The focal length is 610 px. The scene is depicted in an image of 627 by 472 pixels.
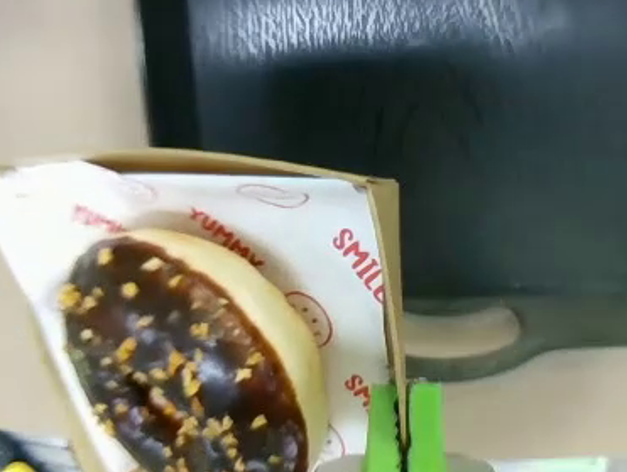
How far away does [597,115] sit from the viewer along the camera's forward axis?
279 millimetres

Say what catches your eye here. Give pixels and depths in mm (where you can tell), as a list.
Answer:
- white paper (342, 259): 144 mm
- box (239, 168)
- black tray (426, 39): 281 mm
- chocolate donut (181, 361): 149 mm

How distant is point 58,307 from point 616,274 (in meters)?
0.28

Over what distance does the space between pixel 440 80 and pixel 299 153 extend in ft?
0.26

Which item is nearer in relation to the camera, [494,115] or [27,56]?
[494,115]

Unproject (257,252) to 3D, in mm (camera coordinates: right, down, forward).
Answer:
(-14, 4, 150)

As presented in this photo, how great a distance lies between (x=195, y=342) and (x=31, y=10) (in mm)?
268

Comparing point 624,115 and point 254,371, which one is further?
point 624,115

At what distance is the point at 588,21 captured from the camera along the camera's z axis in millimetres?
263

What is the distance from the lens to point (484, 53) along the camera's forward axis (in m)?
0.28

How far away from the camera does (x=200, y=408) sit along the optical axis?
152mm

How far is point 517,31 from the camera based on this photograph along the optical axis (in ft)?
0.89

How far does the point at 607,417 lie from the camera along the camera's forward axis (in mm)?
350

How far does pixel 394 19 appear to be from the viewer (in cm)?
28.0

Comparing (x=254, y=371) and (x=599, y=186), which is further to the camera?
(x=599, y=186)

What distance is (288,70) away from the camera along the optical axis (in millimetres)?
298

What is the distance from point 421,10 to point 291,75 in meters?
0.07

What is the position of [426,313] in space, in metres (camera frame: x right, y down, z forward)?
(0.063, 0.043, 0.335)
